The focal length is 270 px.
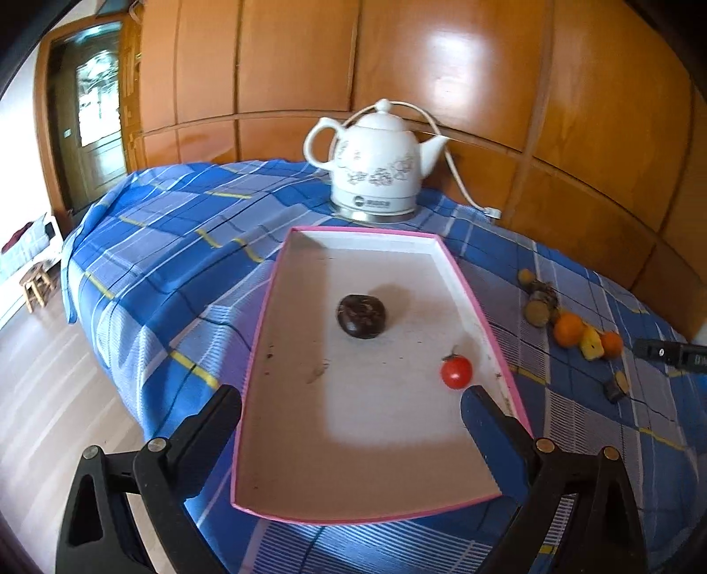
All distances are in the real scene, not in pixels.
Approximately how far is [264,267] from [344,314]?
13.4cm

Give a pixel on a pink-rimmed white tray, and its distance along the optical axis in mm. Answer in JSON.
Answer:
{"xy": [477, 309], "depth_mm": 232}

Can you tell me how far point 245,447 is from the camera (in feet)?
0.46

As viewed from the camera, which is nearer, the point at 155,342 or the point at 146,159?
the point at 155,342

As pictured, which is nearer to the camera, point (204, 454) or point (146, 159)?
point (204, 454)

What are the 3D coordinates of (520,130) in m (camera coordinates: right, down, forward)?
(0.322, -0.338, 0.360)

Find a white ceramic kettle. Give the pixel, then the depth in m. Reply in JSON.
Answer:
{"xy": [376, 170], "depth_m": 0.356}

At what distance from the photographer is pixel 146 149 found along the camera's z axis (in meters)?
0.86

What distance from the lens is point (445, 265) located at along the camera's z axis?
29.8 cm

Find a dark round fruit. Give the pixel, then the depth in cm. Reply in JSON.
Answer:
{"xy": [361, 316], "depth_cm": 21.7}

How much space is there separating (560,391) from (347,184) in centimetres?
39.2

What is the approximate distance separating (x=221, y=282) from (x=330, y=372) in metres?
0.16

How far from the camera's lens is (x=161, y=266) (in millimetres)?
279

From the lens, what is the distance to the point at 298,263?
0.30 m

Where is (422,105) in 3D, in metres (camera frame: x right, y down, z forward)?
(0.143, -0.407, 0.421)

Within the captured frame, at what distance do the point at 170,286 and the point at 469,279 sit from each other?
36.1 centimetres

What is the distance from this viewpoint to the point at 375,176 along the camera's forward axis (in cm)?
36.0

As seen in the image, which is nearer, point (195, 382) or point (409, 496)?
point (409, 496)

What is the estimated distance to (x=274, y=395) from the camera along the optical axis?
0.18 m

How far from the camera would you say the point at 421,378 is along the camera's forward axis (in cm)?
20.5

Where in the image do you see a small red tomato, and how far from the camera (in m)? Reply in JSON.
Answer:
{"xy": [456, 372], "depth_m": 0.189}
